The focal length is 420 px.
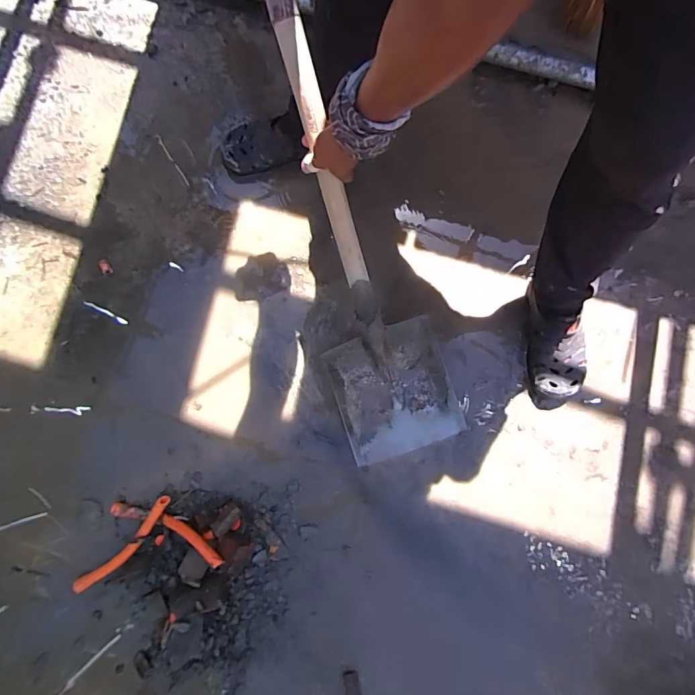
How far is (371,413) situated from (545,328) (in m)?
0.409

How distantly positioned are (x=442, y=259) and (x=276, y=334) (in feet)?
1.400

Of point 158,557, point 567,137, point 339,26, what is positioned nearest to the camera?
point 339,26

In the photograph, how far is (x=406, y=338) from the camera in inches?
33.99

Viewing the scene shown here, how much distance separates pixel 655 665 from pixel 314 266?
43.08 inches

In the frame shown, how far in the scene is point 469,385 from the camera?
93.1 cm

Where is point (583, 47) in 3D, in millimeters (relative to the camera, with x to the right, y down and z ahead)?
(602, -763, 1078)

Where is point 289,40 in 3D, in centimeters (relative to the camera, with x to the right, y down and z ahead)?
(-7.7, -40.7, 56.1)

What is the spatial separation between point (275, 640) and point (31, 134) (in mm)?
1332

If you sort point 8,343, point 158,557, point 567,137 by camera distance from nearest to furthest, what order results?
point 158,557 → point 8,343 → point 567,137

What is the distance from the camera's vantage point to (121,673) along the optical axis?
811mm

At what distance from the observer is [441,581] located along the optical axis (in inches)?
33.96

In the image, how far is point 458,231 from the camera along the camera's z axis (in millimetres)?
1018

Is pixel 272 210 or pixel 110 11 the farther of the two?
pixel 110 11

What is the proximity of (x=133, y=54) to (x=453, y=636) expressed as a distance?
1587mm

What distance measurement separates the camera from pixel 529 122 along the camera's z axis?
42.11 inches

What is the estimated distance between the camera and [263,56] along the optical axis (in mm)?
1081

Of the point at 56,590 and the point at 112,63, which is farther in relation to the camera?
the point at 112,63

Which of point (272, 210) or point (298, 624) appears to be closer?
point (298, 624)

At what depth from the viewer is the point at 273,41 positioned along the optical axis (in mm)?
1079

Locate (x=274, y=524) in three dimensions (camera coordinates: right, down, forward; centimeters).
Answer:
(-15.1, 36.4, 86.9)

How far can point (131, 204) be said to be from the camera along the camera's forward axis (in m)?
1.031

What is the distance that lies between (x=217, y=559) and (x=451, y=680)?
0.521 meters
